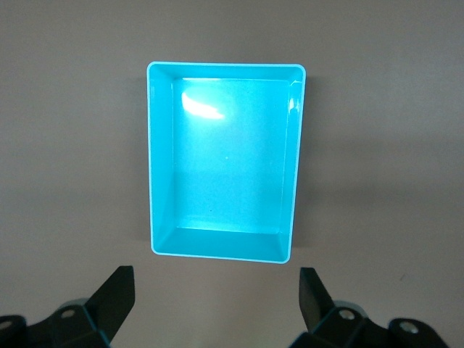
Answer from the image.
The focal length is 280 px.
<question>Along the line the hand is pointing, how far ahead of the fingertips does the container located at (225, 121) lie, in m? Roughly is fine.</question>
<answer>0.38m</answer>
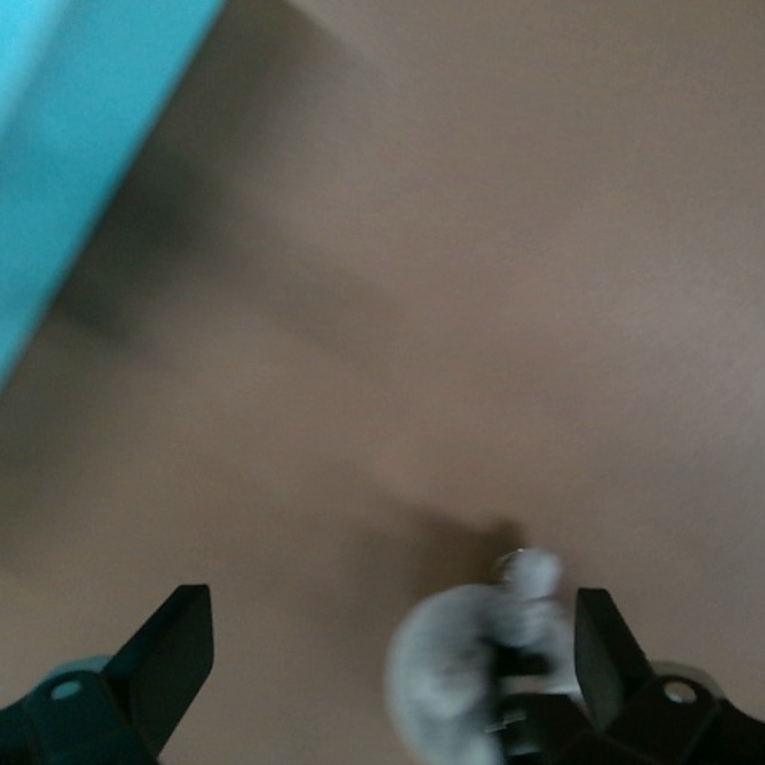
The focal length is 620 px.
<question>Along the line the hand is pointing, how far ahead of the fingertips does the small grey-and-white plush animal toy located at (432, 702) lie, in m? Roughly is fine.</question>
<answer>0.12m</answer>
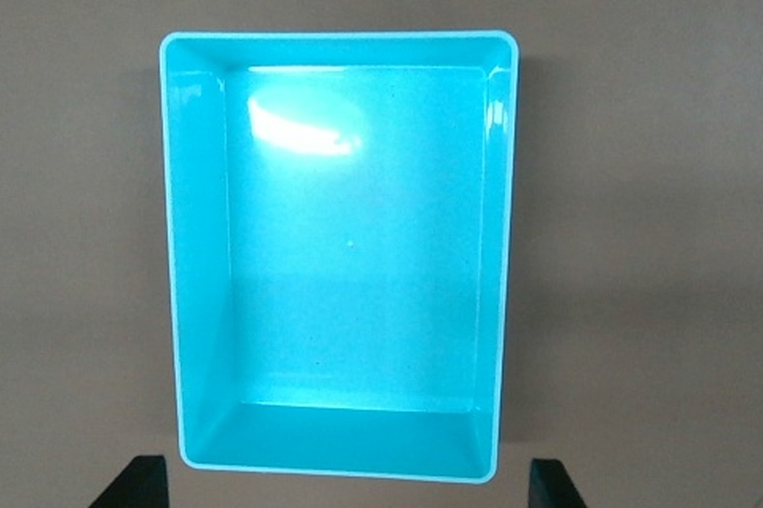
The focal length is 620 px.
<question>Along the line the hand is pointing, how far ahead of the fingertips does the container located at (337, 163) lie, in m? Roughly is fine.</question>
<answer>0.37m</answer>
